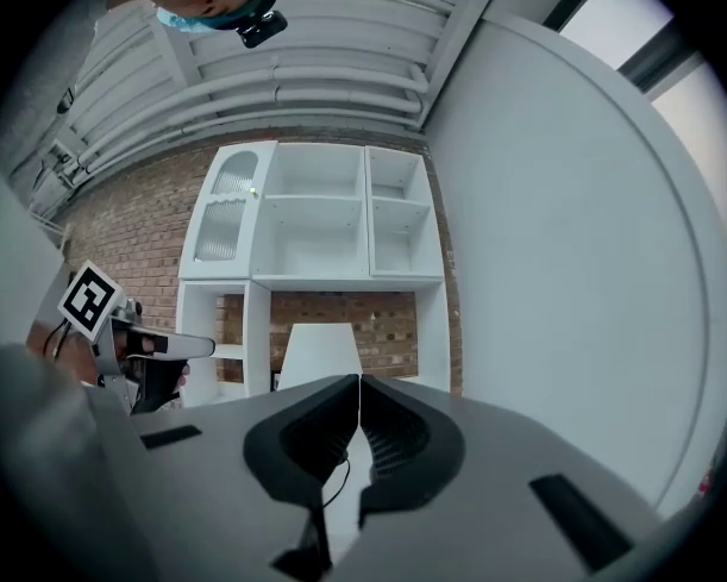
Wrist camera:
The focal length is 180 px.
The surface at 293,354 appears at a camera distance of 14.8 inches.
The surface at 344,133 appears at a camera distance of 44.0 inches.
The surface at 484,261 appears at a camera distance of 32.0 inches.
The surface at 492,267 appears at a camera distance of 30.3 inches.
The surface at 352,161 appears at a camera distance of 31.0 inches.
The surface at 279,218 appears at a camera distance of 29.0 inches.
